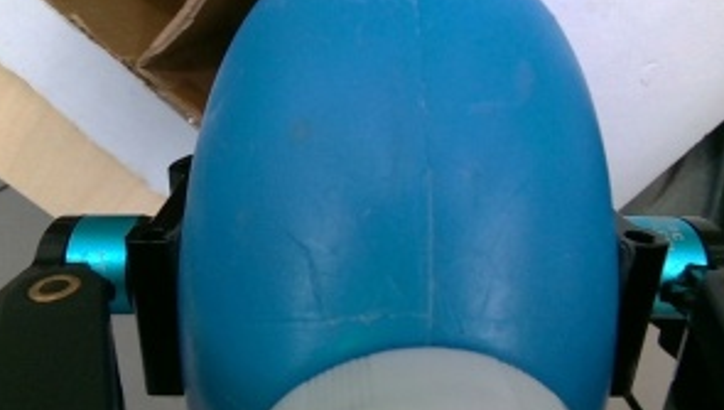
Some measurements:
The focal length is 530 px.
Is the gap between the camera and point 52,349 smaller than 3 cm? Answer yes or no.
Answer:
No.
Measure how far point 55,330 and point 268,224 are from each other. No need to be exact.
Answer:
Around 3 cm, point to point.
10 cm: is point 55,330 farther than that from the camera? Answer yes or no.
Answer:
No.
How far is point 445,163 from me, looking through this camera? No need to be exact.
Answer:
About 7 cm.
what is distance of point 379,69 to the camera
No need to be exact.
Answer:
It's roughly 7 cm from the lens.
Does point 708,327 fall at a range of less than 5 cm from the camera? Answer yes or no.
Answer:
No.
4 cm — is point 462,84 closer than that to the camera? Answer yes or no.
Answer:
No.
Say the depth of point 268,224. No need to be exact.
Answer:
I'd estimate 7 cm.
